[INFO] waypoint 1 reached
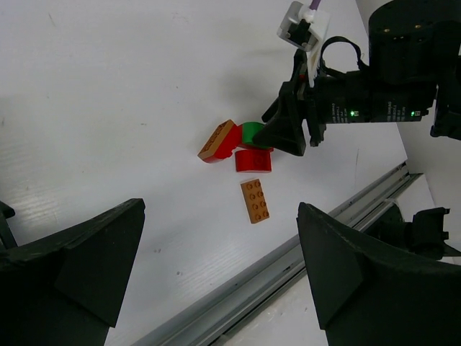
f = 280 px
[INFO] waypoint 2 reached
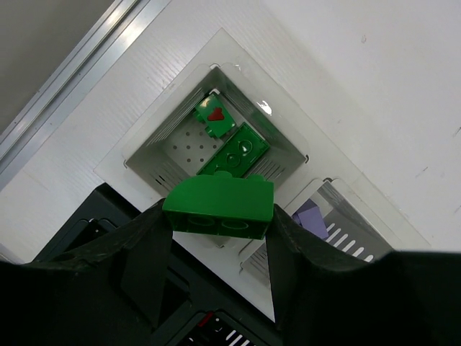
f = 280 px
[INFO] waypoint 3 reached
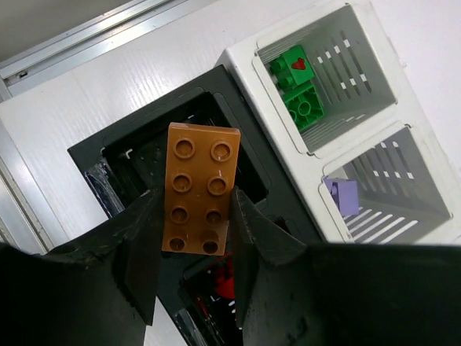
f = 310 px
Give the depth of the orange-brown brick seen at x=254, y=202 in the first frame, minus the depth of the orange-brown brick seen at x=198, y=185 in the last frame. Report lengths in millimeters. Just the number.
292
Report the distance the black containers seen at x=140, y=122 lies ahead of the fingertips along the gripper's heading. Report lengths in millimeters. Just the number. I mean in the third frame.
50
